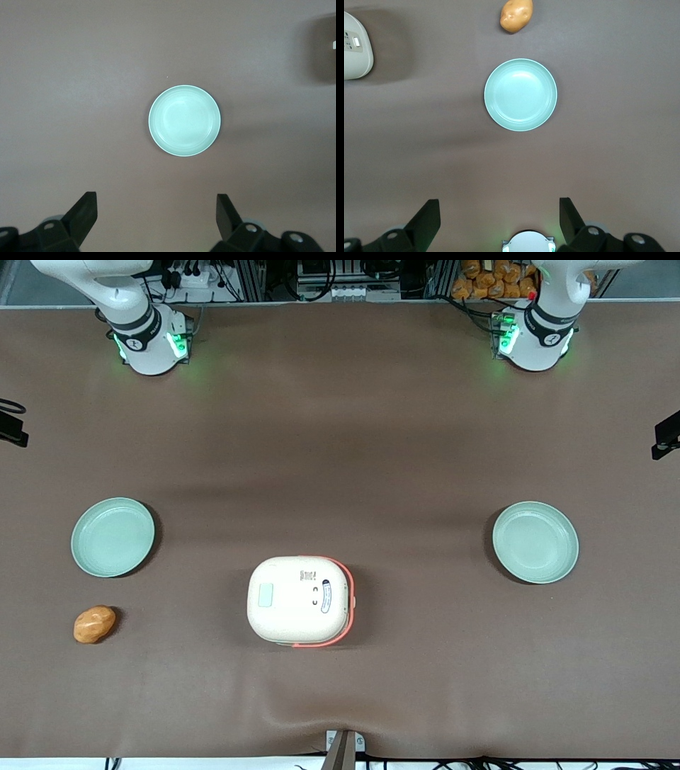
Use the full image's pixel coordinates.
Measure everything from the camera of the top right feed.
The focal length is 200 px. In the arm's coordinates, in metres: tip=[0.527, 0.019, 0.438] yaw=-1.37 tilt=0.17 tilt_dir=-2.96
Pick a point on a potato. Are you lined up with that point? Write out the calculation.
Potato: pixel (515, 14)
Where the gripper would land: (511, 101)
Error right in the image ≈ 0.017 m
Error up in the image ≈ 0.209 m
Image right, in the arm's axes = (cos(yaw), sin(yaw)) = (cos(-1.37), sin(-1.37)) = (0.199, -0.980)
Image up, in the arm's axes = (-sin(yaw), cos(yaw)) = (0.980, 0.199)
Move = error right · image right + error up · image up = 0.017 · (0.199, -0.980) + 0.209 · (0.980, 0.199) = (0.208, 0.025) m
Goal = tip + move = (0.527, 0.019) + (0.208, 0.025) = (0.735, 0.044) m
Distance to move = √(0.208² + 0.025²) = 0.209 m
Lined up (within 0.02 m)? 0.209 ≥ 0.02, so no
